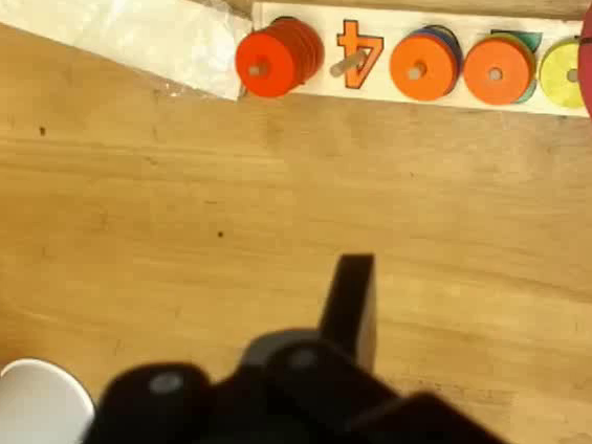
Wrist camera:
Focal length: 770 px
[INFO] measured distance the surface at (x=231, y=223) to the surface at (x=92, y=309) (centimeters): 15.2
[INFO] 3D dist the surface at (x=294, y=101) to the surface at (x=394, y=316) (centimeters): 16.1
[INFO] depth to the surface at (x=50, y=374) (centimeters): 66.9
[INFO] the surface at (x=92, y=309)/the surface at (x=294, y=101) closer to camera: surface at (x=294, y=101)
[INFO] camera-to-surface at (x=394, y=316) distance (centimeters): 52.5
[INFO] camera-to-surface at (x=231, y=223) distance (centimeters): 54.4
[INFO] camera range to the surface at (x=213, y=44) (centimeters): 46.7
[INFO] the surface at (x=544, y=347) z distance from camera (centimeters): 49.0
